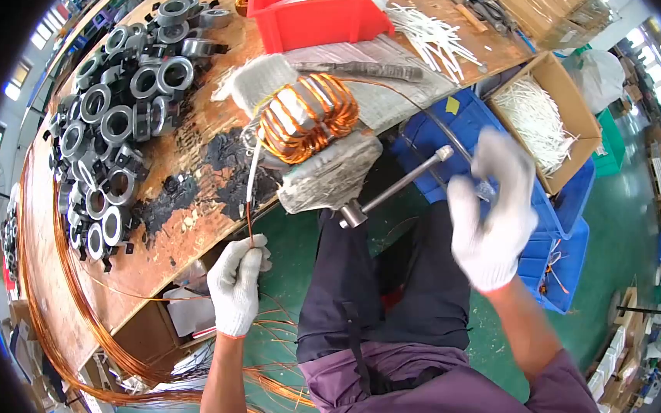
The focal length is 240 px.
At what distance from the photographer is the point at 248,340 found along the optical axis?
1.004 m

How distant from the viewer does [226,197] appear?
333mm

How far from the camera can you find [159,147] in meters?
0.348

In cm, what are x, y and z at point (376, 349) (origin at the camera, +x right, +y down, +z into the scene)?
(8.8, 28.7, 41.3)

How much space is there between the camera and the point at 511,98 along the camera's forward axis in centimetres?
51.1

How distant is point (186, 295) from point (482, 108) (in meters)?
1.146

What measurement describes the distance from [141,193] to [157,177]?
47 mm

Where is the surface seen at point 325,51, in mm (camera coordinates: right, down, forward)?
(-16, -287, 374)

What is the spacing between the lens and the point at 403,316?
45.5 centimetres

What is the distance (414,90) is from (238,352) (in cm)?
50.6

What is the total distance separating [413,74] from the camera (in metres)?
0.341

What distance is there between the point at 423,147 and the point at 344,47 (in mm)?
575

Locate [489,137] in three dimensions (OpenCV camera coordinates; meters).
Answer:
(0.129, -0.059, 0.158)

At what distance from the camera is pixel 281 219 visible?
1227 mm

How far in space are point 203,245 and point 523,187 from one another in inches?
15.86

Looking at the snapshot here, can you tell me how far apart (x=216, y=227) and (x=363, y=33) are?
413mm

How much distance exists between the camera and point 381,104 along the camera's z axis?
35.3 centimetres

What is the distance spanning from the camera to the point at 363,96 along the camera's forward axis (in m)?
0.357
